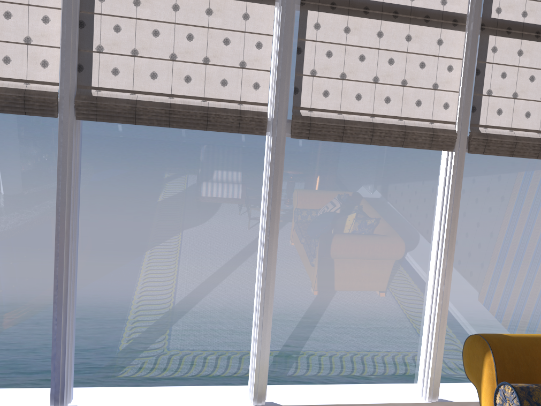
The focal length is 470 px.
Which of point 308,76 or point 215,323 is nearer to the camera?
point 308,76

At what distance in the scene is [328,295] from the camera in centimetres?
2570

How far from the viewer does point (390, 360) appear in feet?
84.2

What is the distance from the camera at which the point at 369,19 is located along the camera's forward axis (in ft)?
11.9

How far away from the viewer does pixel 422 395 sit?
408 cm

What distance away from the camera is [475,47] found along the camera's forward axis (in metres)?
3.77

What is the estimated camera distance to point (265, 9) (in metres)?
3.51

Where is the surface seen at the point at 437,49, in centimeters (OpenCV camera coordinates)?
(133, -122, 374)

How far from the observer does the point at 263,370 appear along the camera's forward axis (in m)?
3.74

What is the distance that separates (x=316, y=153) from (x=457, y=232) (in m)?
9.10

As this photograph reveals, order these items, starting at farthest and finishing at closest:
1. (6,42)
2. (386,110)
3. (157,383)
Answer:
(157,383)
(386,110)
(6,42)

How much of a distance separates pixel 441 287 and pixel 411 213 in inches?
929

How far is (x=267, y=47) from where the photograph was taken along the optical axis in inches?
139

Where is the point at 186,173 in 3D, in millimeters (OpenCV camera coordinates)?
(-4468, -1550, 25408)

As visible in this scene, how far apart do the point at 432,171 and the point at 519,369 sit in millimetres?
26238

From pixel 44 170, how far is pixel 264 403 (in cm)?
2247

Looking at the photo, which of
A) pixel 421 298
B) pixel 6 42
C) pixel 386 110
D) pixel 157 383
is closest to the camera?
pixel 6 42

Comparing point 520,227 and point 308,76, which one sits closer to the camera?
point 308,76

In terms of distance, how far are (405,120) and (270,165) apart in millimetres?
1149

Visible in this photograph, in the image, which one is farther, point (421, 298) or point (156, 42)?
point (421, 298)

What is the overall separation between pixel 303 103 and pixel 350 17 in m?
0.74

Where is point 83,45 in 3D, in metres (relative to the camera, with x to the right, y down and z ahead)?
(-1.30, -1.10, 3.35)

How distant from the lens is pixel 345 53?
3.64 metres
